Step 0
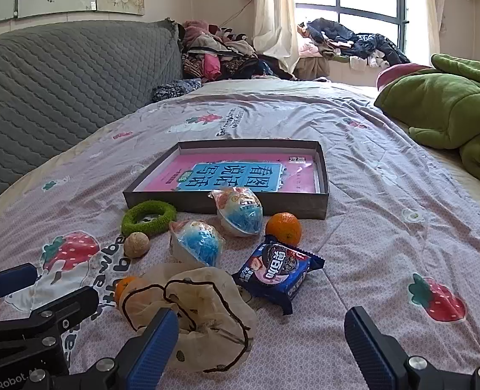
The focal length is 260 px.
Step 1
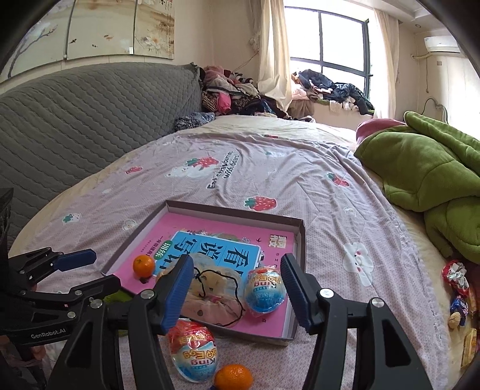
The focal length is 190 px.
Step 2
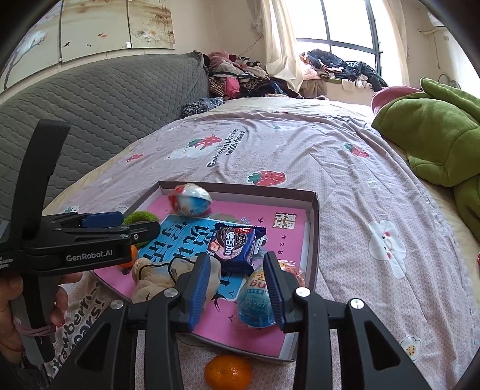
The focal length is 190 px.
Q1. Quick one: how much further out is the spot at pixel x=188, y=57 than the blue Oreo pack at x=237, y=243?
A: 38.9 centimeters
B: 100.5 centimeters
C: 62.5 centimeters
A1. B

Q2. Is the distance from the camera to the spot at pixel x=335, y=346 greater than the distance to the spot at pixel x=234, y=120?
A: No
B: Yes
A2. A

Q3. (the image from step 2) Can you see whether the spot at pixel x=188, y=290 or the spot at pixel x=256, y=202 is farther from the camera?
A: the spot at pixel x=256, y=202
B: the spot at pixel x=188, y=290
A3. A

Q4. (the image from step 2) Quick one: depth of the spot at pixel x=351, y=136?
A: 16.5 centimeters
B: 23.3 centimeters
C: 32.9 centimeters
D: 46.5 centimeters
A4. D

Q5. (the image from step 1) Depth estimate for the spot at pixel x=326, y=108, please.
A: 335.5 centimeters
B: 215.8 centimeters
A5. B

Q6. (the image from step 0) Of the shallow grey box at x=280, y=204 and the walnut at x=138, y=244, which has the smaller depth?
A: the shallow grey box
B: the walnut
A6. B

